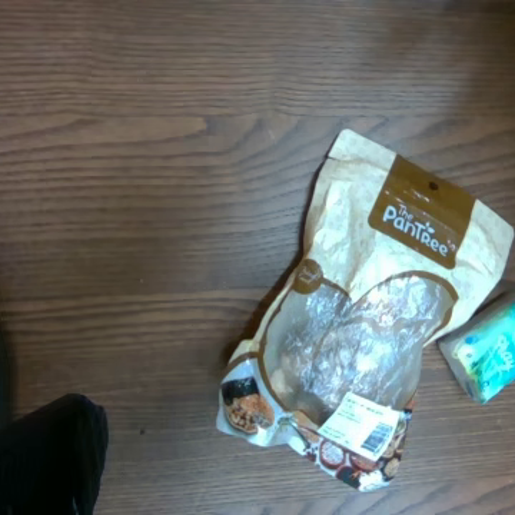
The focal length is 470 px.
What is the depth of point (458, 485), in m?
0.361
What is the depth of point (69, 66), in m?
0.312
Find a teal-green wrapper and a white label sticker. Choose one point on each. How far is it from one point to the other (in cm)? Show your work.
Teal-green wrapper: at (502, 342), depth ≈ 33.2 cm
White label sticker: at (359, 427), depth ≈ 30.6 cm
Gap in the image plane ≈ 11.6 cm
Depth gap = 33.2 - 30.6 = 2.6 cm
Straight-line distance = √(gap in the image plane² + depth gap²) = √(11.6² + 2.6²) = 11.9 cm
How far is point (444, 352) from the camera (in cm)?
34.9
